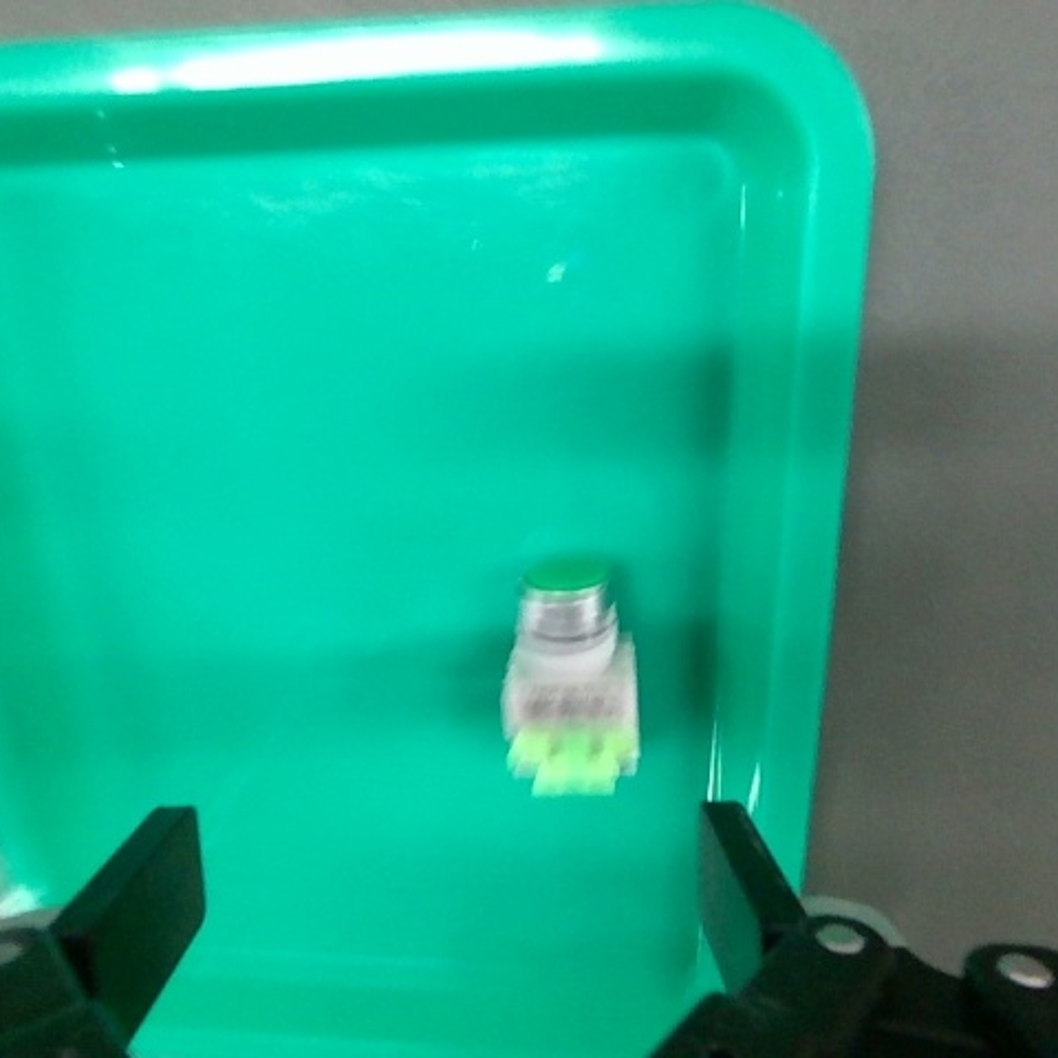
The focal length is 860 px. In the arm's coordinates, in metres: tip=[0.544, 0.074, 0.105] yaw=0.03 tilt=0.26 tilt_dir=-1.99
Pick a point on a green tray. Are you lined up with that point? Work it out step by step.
Green tray: pixel (243, 342)
Where the gripper would land: (508, 646)
Error right in the picture ~ -0.077 m
Error up in the picture ~ 0.087 m
Picture right, in the arm's axes = (cos(yaw), sin(yaw)) = (cos(0.03), sin(0.03)) = (1.000, 0.030)
Picture up, in the arm's axes = (-sin(yaw), cos(yaw)) = (-0.030, 1.000)
Move = error right * picture right + error up * picture up = -0.077 * (1.000, 0.030) + 0.087 * (-0.030, 1.000) = (-0.080, 0.085) m
Goal = tip + move = (0.544, 0.074) + (-0.080, 0.085) = (0.464, 0.159) m
Length of the move = sqrt((-0.080)**2 + 0.085**2) = 0.117 m
Lined up (within 0.02 m)? 0.117 >= 0.02, so no
